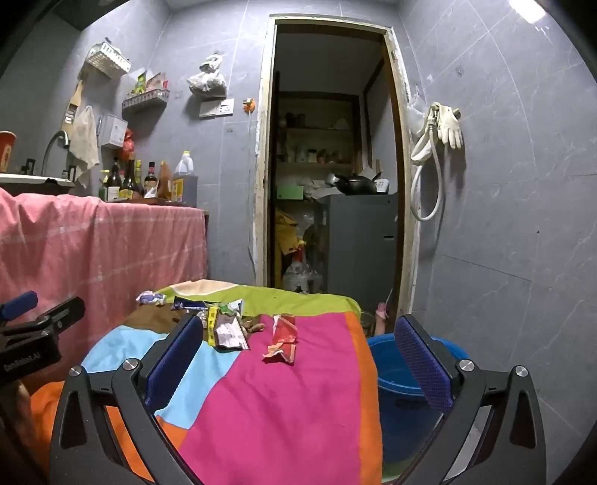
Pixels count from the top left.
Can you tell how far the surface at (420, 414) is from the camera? 0.31 metres
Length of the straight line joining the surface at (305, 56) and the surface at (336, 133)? 0.91 metres
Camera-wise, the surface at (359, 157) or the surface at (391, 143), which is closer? the surface at (391, 143)
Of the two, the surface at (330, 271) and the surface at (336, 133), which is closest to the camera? the surface at (330, 271)
